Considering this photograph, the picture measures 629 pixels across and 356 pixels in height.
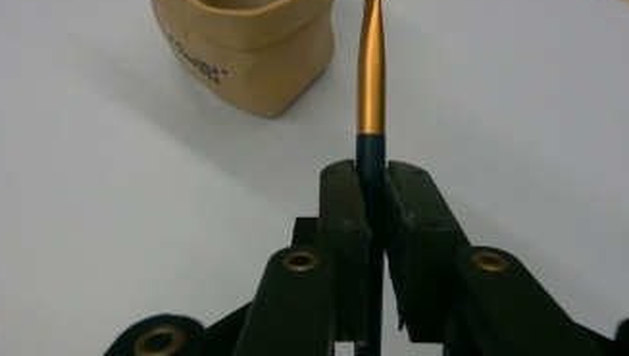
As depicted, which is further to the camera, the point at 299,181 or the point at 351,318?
the point at 299,181

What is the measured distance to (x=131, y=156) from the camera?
208 mm

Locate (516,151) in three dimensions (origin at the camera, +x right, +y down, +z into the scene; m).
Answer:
(0.101, -0.013, 0.203)

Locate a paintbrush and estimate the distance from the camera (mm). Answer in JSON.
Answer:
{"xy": [368, 66], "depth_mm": 85}

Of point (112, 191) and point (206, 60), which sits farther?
point (112, 191)

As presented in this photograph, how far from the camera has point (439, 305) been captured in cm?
7.1

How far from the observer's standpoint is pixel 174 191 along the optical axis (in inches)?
7.93

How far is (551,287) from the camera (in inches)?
7.14

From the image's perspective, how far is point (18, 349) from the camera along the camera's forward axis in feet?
0.59

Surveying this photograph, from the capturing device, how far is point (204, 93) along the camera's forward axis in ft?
0.72

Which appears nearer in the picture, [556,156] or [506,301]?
[506,301]

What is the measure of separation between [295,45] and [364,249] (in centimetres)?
11.8

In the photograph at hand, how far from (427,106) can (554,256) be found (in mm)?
93

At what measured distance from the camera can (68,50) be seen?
0.758 feet

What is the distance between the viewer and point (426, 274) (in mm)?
69

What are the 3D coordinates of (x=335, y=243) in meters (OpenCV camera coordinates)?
(0.004, 0.011, 0.069)

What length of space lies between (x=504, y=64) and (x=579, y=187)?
0.245 ft
